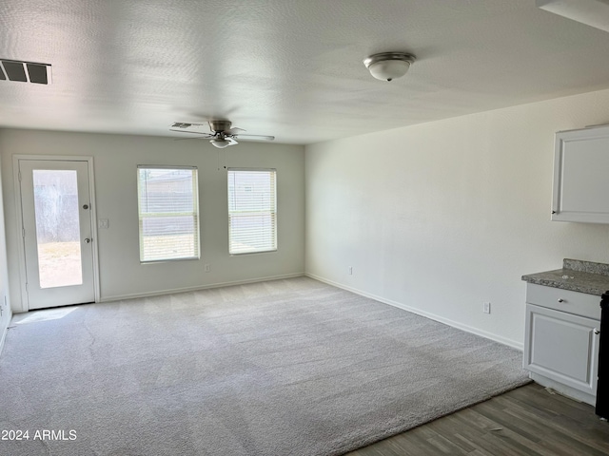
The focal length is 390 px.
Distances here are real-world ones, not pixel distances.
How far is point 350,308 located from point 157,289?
3093 millimetres

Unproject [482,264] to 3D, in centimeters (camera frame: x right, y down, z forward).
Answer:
(198, 41, 434)

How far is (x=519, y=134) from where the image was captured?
3932 millimetres

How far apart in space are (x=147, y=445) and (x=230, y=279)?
4.39 m

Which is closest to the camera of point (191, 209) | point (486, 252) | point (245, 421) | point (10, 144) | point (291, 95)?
point (245, 421)

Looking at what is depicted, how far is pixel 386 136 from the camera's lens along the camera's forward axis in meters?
5.52

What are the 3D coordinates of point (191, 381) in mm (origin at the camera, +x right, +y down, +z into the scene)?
(-980, 1336, 3404)

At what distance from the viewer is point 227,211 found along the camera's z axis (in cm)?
675

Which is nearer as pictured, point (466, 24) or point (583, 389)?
point (466, 24)

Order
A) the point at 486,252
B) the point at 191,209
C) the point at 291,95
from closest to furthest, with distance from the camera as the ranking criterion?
the point at 291,95 → the point at 486,252 → the point at 191,209

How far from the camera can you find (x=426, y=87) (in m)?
3.21

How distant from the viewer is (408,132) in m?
5.17

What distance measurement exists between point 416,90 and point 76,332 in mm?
4550

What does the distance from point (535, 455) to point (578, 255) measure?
189 centimetres

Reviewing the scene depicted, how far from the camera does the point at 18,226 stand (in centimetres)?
528

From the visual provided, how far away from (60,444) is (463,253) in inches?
163

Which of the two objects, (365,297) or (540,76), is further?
(365,297)

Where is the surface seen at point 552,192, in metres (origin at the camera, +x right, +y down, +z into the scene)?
(2.23, -0.32, 3.53)

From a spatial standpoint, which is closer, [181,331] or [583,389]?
[583,389]

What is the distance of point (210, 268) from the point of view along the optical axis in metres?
6.68

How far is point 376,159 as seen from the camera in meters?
5.75

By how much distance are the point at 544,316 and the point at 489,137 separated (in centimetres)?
199

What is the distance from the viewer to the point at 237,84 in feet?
9.89
